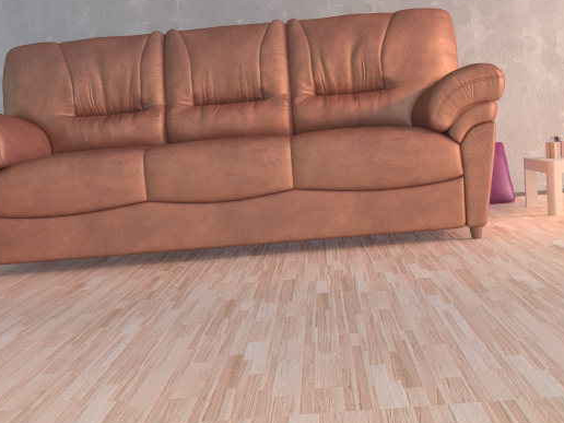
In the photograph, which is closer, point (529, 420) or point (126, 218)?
point (529, 420)

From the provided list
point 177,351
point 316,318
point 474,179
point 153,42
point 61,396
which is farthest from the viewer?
point 153,42

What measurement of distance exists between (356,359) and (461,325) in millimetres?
353

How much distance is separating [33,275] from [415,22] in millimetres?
2004

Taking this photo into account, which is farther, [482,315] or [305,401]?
[482,315]

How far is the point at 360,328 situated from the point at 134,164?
1685 millimetres

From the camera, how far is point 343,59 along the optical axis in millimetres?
4339

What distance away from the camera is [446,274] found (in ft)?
9.58

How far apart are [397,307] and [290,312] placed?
0.92ft

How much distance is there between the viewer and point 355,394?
1703 millimetres

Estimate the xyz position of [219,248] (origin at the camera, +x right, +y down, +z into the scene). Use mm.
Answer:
(-266, 158, 4101)

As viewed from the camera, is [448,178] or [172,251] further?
[172,251]

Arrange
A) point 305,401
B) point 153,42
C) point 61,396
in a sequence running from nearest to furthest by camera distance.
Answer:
point 305,401 < point 61,396 < point 153,42

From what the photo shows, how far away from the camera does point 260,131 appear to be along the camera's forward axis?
14.0 feet

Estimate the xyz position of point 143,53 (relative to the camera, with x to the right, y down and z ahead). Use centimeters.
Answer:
(-62, -71, 443)

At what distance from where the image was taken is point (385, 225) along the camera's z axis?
12.1 feet

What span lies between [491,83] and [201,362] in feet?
6.54

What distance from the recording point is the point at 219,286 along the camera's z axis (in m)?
3.06

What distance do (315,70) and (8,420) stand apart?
9.41ft

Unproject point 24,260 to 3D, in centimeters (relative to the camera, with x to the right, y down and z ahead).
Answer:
(-100, 19, 375)

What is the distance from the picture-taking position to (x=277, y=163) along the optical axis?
3.67 m

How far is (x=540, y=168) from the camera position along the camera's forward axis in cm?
442

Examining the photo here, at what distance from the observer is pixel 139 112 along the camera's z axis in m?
4.37
